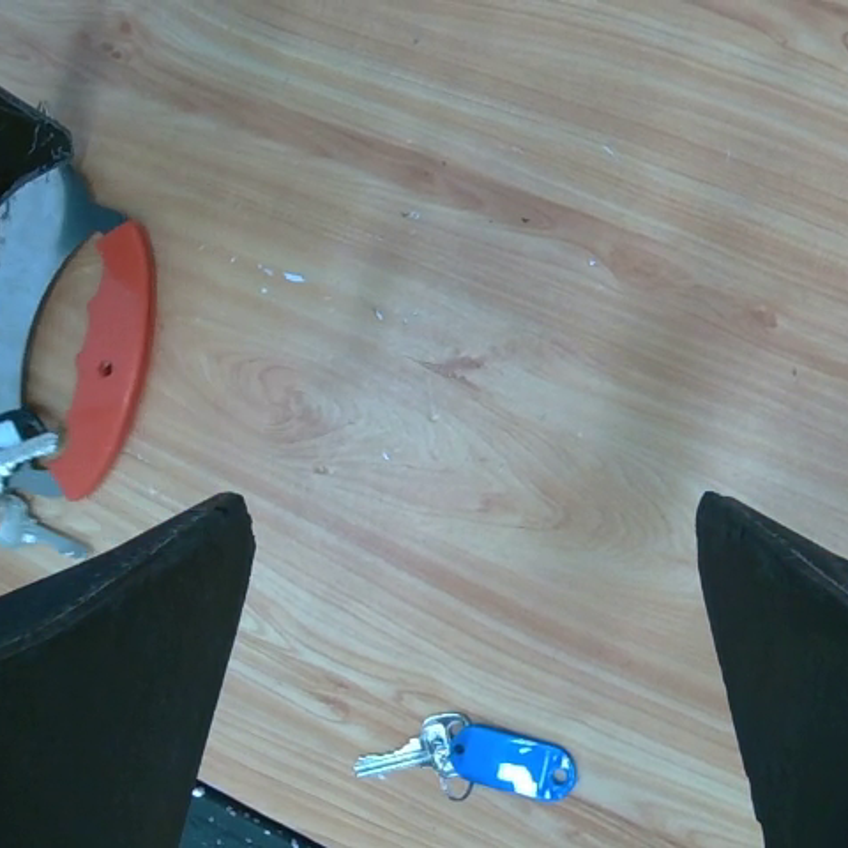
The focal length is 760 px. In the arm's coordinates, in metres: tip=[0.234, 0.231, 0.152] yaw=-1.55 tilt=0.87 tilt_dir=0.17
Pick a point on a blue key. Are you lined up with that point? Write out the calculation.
Blue key: pixel (506, 760)
Where the gripper would land if lowered vertically: (528, 458)
Gap right in the picture ≈ -0.009 m
Gap up in the picture ≈ -0.116 m
Picture right, in the arm's axes = (cos(yaw), sin(yaw)) = (cos(-1.55), sin(-1.55)) = (0.021, -1.000)
Picture up, in the arm's axes = (-sin(yaw), cos(yaw)) = (1.000, 0.021)
Move = gap right · picture right + gap up · picture up = -0.009 · (0.021, -1.000) + (-0.116) · (1.000, 0.021) = (-0.116, 0.007) m
Goal = tip + move = (0.234, 0.231) + (-0.116, 0.007) = (0.118, 0.238) m
Length of the move = √((-0.116)² + 0.007²) = 0.116 m
Lined up (within 0.02 m)? 0.116 ≥ 0.02, so no
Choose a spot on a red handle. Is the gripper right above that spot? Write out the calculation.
Red handle: pixel (121, 310)
Where the gripper would land if lowered vertically: (528, 458)
Gap right in the picture ≈ -0.167 m
Gap up in the picture ≈ 0.059 m
Picture right, in the arm's axes = (cos(yaw), sin(yaw)) = (cos(-1.55), sin(-1.55)) = (0.021, -1.000)
Picture up, in the arm's axes = (-sin(yaw), cos(yaw)) = (1.000, 0.021)
Move = gap right · picture right + gap up · picture up = -0.167 · (0.021, -1.000) + 0.059 · (1.000, 0.021) = (0.055, 0.168) m
Goal = tip + move = (0.234, 0.231) + (0.055, 0.168) = (0.289, 0.399) m
Length of the move = √(0.055² + 0.168²) = 0.177 m
Lined up (within 0.02 m)? 0.177 ≥ 0.02, so no
